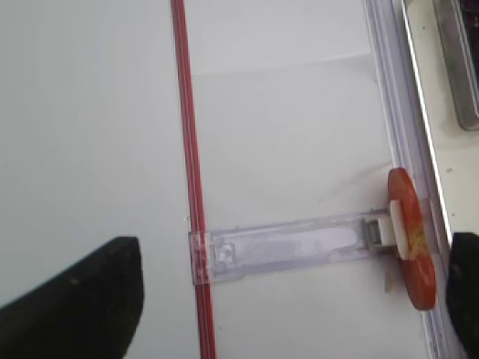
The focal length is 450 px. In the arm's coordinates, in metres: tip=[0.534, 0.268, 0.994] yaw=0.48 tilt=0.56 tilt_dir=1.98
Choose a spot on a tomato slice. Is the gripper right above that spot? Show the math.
Tomato slice: at (418, 271)
Where the gripper would land: (280, 252)
Error right in the picture ≈ 0.088 m
Error up in the picture ≈ -0.011 m
Picture right, in the arm's axes = (cos(yaw), sin(yaw)) = (cos(0.48), sin(0.48)) = (0.887, 0.462)
Picture up, in the arm's axes = (-sin(yaw), cos(yaw)) = (-0.462, 0.887)
Move = error right · picture right + error up · picture up = 0.088 · (0.887, 0.462) + (-0.011) · (-0.462, 0.887) = (0.083, 0.031) m
New position = tip + move = (0.534, 0.268) + (0.083, 0.031) = (0.617, 0.299) m
Length of the move = √(0.083² + 0.031²) = 0.089 m
Lined up (within 0.02 m)? 0.089 ≥ 0.02, so no
